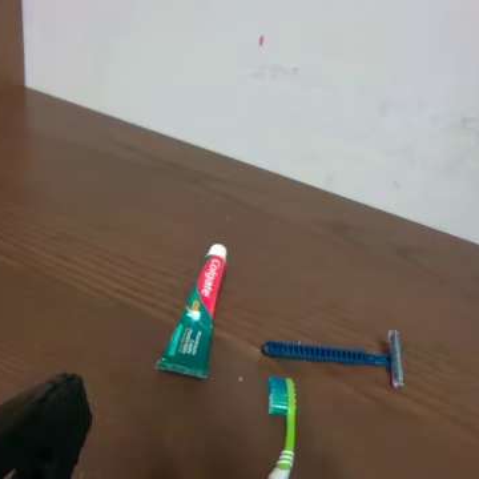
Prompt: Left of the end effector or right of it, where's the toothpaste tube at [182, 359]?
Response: Left

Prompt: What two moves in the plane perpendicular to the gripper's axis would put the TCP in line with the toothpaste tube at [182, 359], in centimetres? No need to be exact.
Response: Left 7 cm, down 13 cm

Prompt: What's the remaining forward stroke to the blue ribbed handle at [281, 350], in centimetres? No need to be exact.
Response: 19 cm

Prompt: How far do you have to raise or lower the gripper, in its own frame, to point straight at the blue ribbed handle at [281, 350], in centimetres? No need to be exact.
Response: Down 15 cm

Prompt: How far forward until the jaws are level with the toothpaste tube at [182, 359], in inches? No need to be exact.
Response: 6 in

